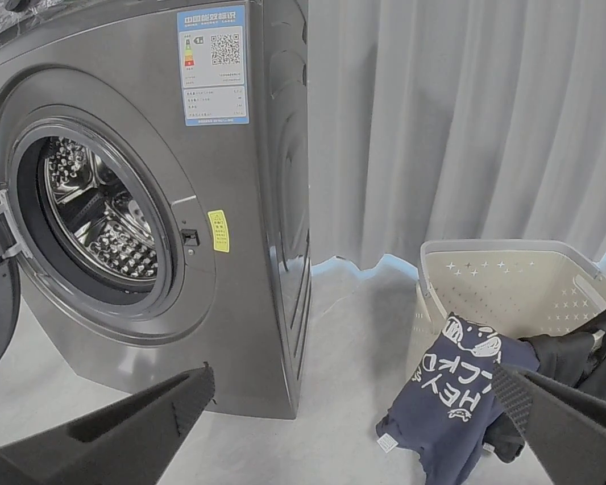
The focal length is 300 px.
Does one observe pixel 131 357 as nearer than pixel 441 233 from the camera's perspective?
Yes

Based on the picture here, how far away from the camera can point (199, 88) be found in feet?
0.84

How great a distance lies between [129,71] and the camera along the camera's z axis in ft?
0.83

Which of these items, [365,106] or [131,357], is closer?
[131,357]

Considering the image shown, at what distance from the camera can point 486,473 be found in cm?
42.9

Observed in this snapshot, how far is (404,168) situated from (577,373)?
71.5cm

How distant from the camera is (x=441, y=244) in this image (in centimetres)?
52.9

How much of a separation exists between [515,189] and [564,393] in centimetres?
99.1

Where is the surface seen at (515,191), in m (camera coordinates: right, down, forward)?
(0.693, -0.161, 0.808)

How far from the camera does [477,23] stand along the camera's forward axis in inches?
21.76

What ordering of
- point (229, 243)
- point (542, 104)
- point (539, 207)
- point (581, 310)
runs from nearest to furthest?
point (229, 243) → point (581, 310) → point (542, 104) → point (539, 207)

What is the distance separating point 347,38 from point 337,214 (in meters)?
0.54

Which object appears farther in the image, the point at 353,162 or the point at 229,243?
the point at 353,162

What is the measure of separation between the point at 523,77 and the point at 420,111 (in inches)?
12.23

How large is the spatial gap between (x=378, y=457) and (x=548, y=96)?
41.74 inches

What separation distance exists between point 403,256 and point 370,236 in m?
0.17

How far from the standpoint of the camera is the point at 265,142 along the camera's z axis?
29.2 cm

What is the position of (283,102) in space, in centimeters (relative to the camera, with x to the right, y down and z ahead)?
(-2.8, -17.9, 35.8)

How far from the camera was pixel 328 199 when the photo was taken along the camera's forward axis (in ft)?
3.09

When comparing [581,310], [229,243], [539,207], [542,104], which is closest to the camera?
[229,243]

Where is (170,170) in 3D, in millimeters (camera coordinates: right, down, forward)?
(-149, -77, 314)

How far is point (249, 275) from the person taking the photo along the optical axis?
370 mm

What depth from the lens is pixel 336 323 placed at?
0.84 meters
